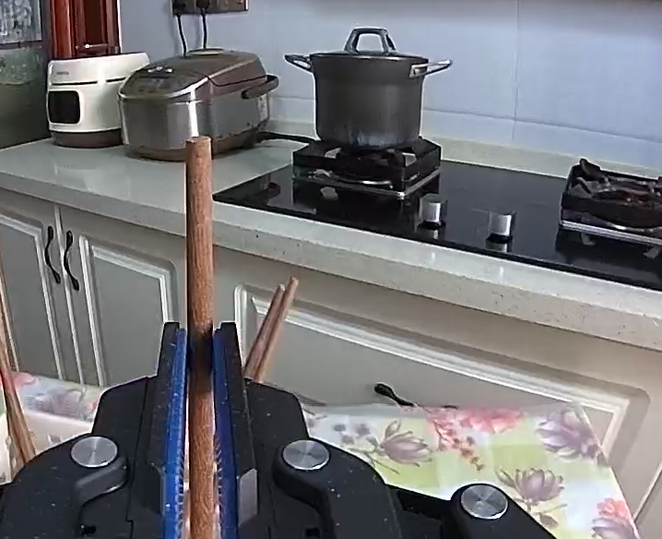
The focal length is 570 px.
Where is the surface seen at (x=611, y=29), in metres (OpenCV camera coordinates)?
(0.587, -0.441, 0.968)

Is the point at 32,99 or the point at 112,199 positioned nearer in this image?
the point at 112,199

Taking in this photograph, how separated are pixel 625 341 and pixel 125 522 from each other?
0.64m

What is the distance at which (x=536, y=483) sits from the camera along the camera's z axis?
47.9 centimetres

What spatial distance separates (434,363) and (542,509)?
0.32m

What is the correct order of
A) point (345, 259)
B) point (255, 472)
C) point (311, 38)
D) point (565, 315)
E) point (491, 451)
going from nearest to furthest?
point (255, 472) → point (491, 451) → point (565, 315) → point (345, 259) → point (311, 38)

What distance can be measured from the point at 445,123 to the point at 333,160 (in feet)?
1.25

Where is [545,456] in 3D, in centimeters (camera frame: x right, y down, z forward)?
(21.7, 18.4, 51.3)

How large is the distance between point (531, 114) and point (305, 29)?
0.57m

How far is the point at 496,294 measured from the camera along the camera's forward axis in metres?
0.65

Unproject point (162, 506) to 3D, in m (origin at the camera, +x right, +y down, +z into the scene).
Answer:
(-0.021, 0.033, 0.071)

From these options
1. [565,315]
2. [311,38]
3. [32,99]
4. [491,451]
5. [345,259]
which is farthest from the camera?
[32,99]

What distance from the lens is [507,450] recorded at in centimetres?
52.2

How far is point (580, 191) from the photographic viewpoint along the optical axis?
31.22 inches

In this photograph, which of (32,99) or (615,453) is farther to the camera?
(32,99)

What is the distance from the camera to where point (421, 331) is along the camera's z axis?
74.3 cm

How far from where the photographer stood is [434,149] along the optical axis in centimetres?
102.3

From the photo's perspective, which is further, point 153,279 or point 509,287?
point 153,279

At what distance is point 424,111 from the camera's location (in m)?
1.22

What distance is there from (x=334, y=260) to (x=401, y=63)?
35.7 centimetres

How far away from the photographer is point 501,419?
56.6 cm

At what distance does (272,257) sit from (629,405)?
1.718 ft

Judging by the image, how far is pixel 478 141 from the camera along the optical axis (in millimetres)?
1188
